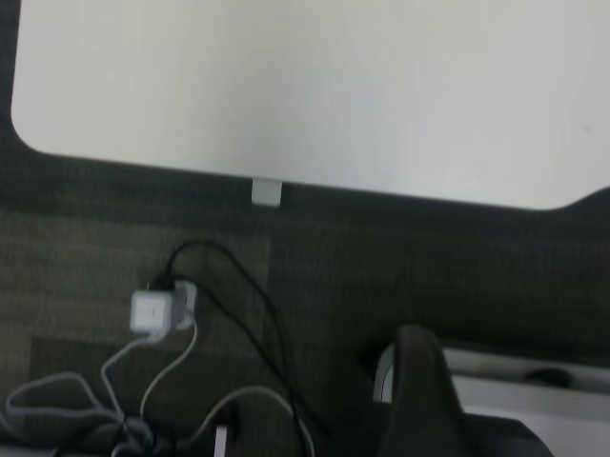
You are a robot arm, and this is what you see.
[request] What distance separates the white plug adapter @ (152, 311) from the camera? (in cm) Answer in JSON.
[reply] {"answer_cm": 71.7}
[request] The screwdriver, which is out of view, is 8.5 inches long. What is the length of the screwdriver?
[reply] 8.5 inches
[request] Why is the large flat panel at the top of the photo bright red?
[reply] It isn't red; it's white.
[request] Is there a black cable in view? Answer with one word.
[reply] Yes
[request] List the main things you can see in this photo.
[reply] White panel, dark floor, white adapter, black and white cables, dark gripper part, white object at lower right
